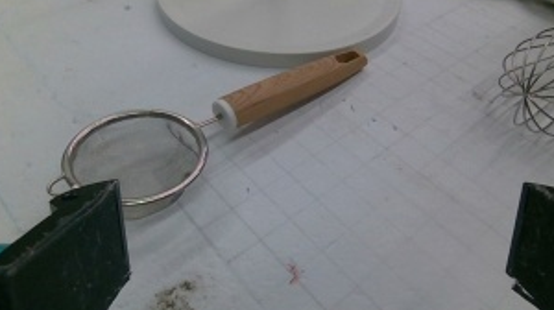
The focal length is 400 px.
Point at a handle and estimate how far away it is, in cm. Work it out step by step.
Position in the image: (270, 96)
Opposite edges: (285, 73), (297, 102)
Apparent size = sqrt((297 - 285)^2 + (102 - 73)^2) = 31 px
True size ≈ 1.9 cm
Distance from the camera = focal length * true size / apparent size = 400 * 1.9 / 31 = 24.5 cm
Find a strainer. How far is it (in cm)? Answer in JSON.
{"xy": [143, 146], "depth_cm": 23.4}
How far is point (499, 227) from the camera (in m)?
0.21
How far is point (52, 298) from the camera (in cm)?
6.5
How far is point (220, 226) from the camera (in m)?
0.20
